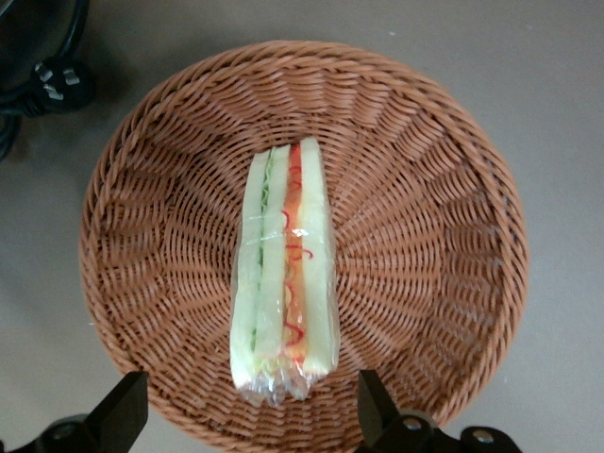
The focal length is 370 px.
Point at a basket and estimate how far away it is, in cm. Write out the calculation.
Location: (443, 170)
Endpoints: (80, 246), (527, 246)
Apparent size = 527 - 80 = 447 px
Real size: about 28.9 cm
Distance from the camera = focal length * real size / apparent size = 370 * 28.9 / 447 = 23.9 cm
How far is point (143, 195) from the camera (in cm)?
25.6
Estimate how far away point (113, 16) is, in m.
0.27
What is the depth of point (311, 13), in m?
0.26
